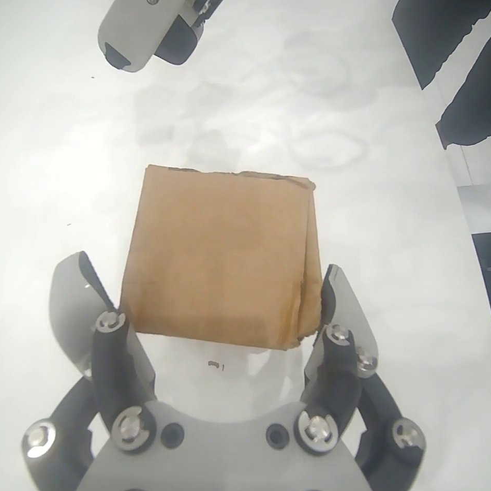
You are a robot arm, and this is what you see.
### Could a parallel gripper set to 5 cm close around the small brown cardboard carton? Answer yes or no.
no

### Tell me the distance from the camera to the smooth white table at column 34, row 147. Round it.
~23 cm

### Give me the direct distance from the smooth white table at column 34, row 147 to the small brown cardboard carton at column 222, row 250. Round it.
~25 cm

